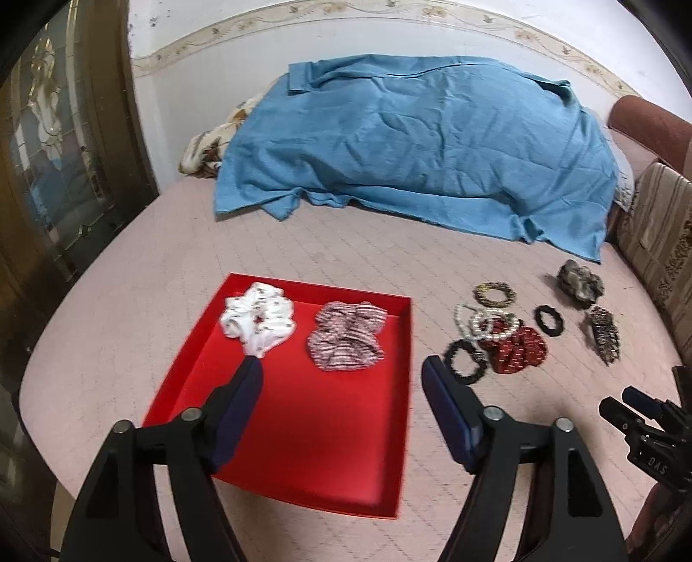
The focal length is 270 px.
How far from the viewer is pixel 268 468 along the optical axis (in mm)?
184

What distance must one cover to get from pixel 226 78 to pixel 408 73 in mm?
615

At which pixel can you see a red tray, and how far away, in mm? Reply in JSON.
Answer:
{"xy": [303, 424], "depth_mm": 220}

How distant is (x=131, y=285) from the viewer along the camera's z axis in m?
0.36

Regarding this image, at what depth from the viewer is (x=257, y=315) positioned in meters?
0.28

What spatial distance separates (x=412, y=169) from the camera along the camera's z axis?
0.49m

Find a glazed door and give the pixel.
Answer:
[52, 151]

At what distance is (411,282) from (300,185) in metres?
0.33

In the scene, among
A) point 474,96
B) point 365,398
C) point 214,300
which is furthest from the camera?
point 474,96

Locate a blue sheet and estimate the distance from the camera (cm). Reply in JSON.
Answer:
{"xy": [411, 143], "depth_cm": 45.8}

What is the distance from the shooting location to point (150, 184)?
0.86 metres

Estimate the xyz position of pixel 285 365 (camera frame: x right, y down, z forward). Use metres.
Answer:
(-0.064, 0.089, 0.267)

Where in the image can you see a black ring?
(548, 319)

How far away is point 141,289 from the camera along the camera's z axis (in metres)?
0.35

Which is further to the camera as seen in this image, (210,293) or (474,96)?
(474,96)

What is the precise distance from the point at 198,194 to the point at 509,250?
724 mm

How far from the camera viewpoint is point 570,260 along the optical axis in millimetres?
322

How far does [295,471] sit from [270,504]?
0.133 ft

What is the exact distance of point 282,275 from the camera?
1.240ft

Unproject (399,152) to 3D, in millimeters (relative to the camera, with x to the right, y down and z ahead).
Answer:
(106, -253, 472)

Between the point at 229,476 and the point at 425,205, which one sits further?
the point at 425,205

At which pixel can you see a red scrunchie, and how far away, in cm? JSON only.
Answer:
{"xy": [517, 350], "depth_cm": 25.6}

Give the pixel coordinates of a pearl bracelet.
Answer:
[489, 324]
